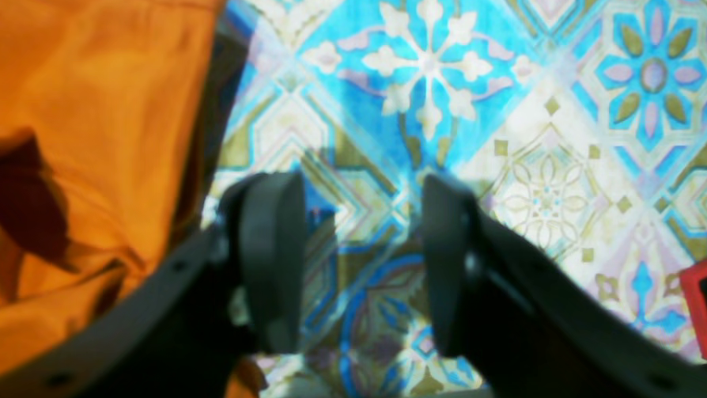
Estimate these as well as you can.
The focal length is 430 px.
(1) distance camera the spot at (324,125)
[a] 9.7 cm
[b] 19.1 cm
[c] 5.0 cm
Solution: b
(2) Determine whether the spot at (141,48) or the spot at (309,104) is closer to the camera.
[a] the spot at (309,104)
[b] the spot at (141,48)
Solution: b
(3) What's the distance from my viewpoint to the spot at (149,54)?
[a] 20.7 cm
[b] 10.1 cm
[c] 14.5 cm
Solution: c
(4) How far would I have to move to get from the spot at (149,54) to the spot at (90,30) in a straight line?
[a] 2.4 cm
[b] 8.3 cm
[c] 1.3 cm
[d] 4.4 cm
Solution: a
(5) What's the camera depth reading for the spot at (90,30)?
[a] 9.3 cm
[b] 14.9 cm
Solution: b
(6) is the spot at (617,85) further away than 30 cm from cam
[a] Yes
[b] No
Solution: b
